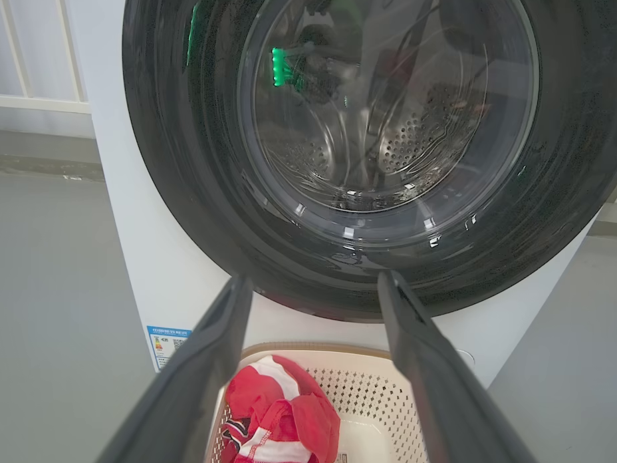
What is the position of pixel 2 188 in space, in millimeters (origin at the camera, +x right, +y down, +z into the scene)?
(-914, -129, 1005)

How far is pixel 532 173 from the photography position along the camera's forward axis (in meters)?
0.31

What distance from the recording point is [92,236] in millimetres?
852

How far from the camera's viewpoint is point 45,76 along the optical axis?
38.99 inches

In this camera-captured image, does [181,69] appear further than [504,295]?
No

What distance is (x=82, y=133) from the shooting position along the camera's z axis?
3.743 ft

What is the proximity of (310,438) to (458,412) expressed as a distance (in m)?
0.35

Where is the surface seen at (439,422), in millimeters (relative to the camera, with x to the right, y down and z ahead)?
(26, 39, 66)

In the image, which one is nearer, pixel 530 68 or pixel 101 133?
pixel 530 68

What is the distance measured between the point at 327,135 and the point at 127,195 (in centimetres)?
22.7

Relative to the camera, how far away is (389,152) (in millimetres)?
369

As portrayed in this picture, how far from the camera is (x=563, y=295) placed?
80.9cm

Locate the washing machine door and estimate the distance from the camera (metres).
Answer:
(578, 125), 0.272 metres

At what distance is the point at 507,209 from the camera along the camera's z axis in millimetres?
332

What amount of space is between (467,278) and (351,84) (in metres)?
0.24

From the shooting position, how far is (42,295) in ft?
2.21

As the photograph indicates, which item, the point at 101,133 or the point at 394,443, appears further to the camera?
the point at 394,443

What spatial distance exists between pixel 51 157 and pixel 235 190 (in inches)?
40.74
